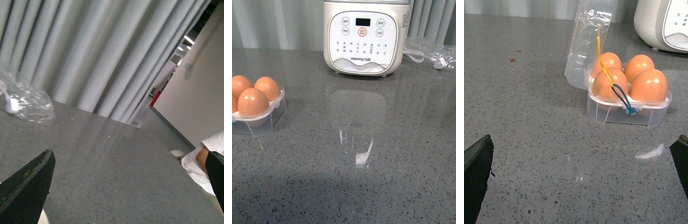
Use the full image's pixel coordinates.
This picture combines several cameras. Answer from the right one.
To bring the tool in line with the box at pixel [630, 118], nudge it right.
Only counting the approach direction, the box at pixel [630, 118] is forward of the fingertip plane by 5.4 in.
